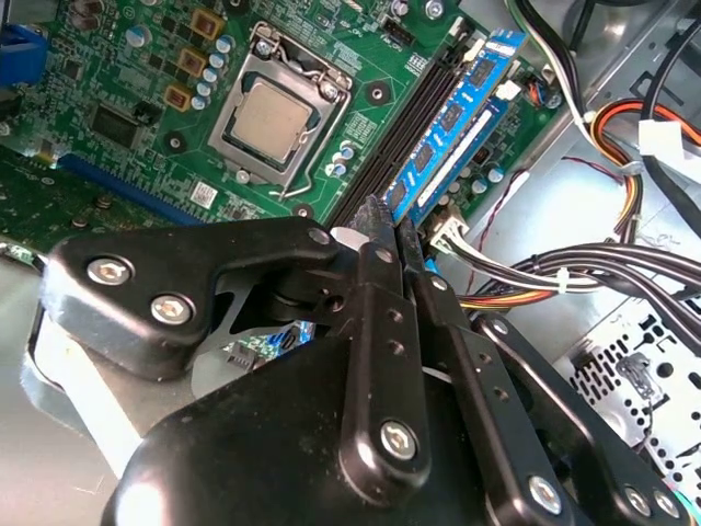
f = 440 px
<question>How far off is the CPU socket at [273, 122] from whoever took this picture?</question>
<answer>0.21 meters</answer>
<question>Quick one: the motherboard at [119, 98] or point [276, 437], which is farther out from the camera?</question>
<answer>the motherboard at [119, 98]</answer>
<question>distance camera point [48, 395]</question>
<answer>0.08 meters</answer>
